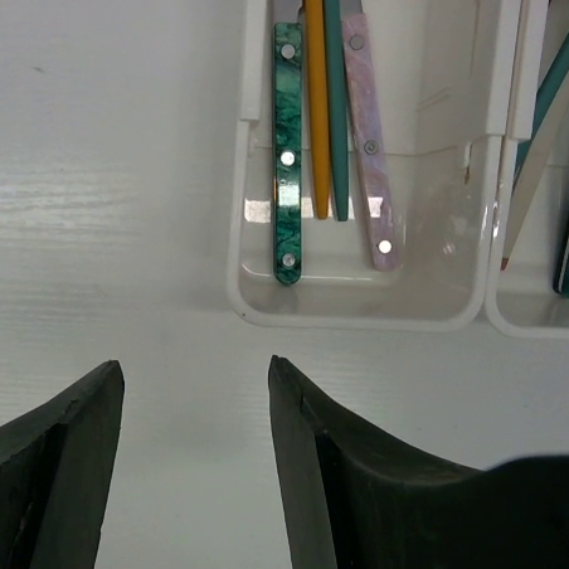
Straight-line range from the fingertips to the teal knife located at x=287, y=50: 15.2 cm.
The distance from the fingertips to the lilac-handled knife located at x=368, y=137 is 14.5 cm.
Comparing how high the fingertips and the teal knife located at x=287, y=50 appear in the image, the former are lower.
